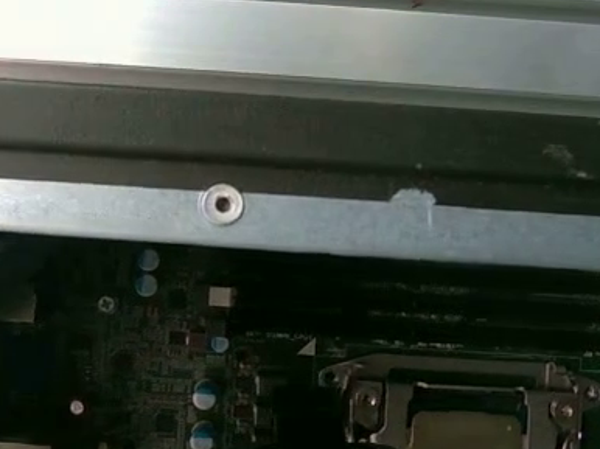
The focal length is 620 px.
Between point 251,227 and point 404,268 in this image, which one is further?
point 404,268

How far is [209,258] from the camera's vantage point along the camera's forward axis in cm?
22.1

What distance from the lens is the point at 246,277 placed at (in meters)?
0.22

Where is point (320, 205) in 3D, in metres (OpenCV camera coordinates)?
(0.002, -0.002, 0.075)

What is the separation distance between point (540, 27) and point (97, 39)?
0.18 m

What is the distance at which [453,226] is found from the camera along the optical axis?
76 mm

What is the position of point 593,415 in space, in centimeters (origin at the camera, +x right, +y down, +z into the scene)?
(10.5, 6.9, 23.3)

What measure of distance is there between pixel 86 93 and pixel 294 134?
0.083 ft

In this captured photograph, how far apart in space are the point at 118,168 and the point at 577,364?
208 mm

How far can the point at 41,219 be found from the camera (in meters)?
0.07

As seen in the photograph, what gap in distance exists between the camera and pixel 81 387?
0.22 meters

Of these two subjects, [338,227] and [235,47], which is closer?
[338,227]

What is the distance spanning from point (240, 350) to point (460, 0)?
0.17 m

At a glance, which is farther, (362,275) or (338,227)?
(362,275)

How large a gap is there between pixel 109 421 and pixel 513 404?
5.63 inches

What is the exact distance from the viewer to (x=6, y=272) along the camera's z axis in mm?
151

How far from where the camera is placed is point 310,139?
0.07 m

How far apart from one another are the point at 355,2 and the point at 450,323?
132mm

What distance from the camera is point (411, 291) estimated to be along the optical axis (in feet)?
0.74

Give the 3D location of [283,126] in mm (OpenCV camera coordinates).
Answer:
(-2, -12, 73)

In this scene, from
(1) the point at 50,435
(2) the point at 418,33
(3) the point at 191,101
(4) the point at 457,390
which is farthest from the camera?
(2) the point at 418,33

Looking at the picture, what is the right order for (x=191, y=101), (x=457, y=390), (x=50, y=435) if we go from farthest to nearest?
(x=457, y=390)
(x=50, y=435)
(x=191, y=101)

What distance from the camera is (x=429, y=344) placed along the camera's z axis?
227 millimetres
